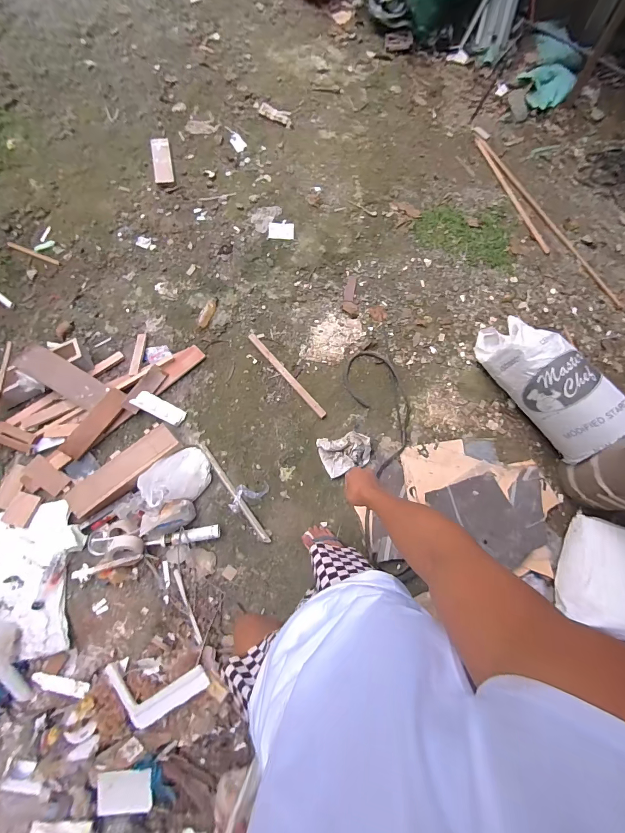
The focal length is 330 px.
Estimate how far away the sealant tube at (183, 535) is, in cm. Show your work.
Endpoints: (145, 544), (221, 531)
True size ≈ 30.3 cm
Apparent size = sqrt((221 - 145)^2 + (544 - 531)^2) = 77 px
Distance = focal length * true size / apparent size = 330 * 30.3 / 77 = 129.9 cm
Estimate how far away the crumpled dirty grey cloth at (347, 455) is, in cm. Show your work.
Endpoints: (319, 459), (372, 447)
True size ≈ 24.0 cm
Apparent size = sqrt((372 - 319)^2 + (459 - 447)^2) = 54 px
Distance = focal length * true size / apparent size = 330 * 24.0 / 54 = 146.7 cm
